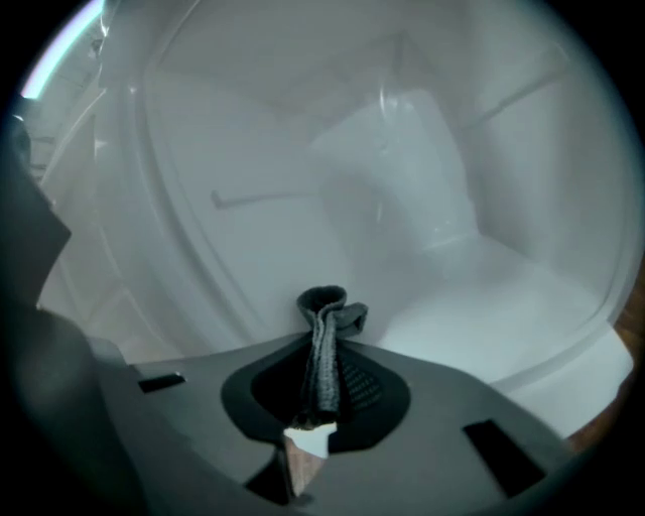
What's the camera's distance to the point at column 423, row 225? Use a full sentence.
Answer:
The scene depth at the point at column 423, row 225 is 16.8 centimeters.
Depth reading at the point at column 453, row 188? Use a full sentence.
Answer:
Seen from the camera, the point at column 453, row 188 lies at a depth of 14.1 centimeters.
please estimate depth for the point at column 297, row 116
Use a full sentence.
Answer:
From the viewpoint of this photo, the point at column 297, row 116 is 15.5 centimeters away.
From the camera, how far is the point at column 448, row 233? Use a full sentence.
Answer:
The range from the camera to the point at column 448, row 233 is 15.8 centimeters.
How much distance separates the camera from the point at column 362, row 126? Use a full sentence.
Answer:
The scene depth at the point at column 362, row 126 is 14.7 centimeters.
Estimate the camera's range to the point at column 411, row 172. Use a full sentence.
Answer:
The camera sees the point at column 411, row 172 at a depth of 15.2 centimeters.
